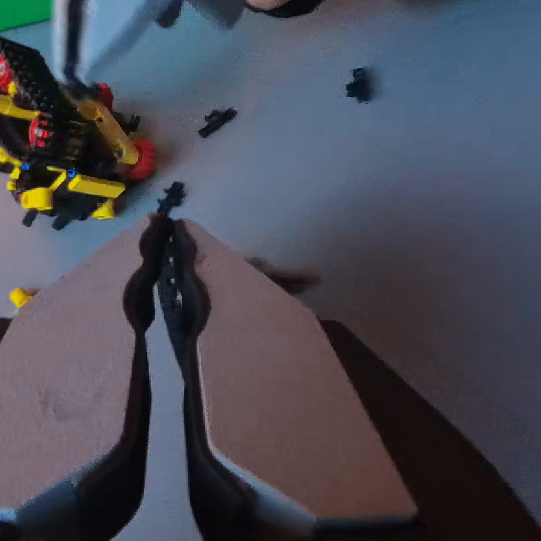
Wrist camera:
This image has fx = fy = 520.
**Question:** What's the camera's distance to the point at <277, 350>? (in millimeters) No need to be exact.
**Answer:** 90 millimeters

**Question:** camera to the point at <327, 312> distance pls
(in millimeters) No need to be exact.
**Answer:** 205 millimeters

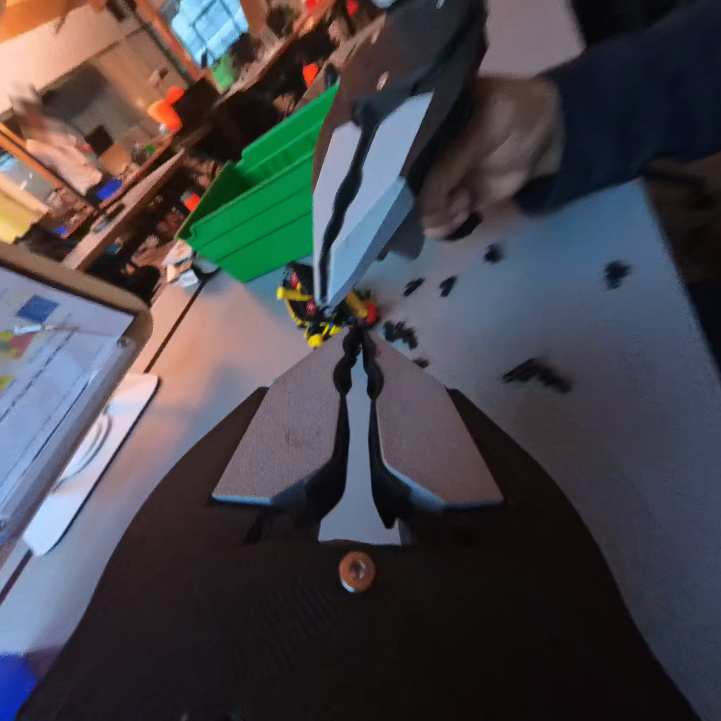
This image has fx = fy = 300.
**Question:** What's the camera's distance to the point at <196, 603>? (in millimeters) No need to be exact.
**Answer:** 46 millimeters

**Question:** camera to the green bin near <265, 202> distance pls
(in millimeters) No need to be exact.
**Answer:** 339 millimeters

